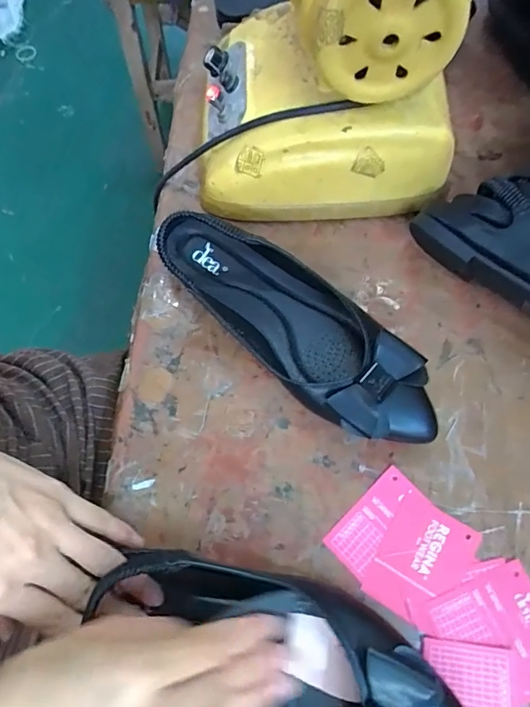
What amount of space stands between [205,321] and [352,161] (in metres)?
0.171

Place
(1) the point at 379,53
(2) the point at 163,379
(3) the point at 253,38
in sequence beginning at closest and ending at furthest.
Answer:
(1) the point at 379,53, (2) the point at 163,379, (3) the point at 253,38

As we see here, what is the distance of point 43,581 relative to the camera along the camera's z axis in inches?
10.19

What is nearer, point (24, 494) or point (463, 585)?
point (24, 494)

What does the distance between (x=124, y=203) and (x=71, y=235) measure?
6.62 inches

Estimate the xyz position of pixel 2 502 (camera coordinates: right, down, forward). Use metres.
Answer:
(-0.146, 0.083, 0.255)

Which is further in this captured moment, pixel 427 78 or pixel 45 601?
pixel 427 78

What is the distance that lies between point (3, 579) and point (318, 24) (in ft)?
1.189

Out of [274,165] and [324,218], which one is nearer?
[274,165]

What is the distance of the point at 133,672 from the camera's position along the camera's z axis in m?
0.204

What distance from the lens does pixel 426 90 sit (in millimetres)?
342

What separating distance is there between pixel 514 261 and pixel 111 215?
1170 millimetres

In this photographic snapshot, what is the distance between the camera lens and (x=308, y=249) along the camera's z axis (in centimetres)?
40.1

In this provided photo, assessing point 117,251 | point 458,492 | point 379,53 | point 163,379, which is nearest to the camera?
point 379,53

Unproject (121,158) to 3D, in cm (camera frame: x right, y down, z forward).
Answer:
(-43.4, -58.9, 137.8)

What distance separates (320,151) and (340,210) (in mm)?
62

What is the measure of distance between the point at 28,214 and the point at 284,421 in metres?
1.243

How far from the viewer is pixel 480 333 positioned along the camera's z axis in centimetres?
36.7

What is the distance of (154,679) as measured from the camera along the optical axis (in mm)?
205

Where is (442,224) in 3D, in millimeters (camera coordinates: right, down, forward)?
(135, -98, 347)

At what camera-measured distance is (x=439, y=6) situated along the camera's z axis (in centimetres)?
26.1

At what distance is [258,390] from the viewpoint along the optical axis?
0.355 meters

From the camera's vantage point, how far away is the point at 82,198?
129.1 centimetres
